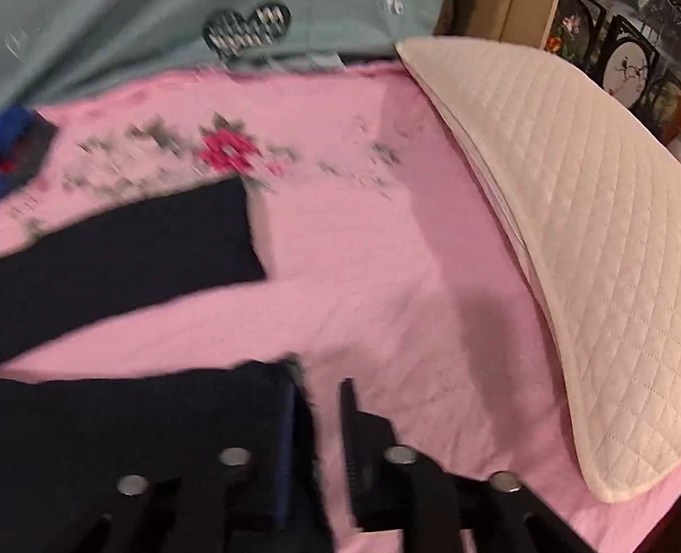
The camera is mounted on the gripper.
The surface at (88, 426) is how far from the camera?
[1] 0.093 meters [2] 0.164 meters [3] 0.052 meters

2

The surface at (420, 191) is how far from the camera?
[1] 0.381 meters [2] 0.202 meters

1

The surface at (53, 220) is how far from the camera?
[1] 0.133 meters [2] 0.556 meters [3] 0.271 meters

3

